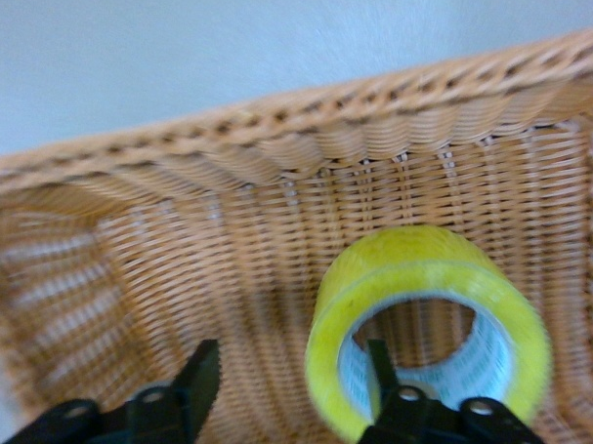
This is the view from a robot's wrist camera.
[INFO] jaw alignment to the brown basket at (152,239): Left: 8.6 cm and up: 4.2 cm.
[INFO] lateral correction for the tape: Right.
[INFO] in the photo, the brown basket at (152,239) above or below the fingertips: Above.
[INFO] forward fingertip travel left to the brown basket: 6.2 cm.
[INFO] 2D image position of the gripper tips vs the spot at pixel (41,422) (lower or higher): Higher.
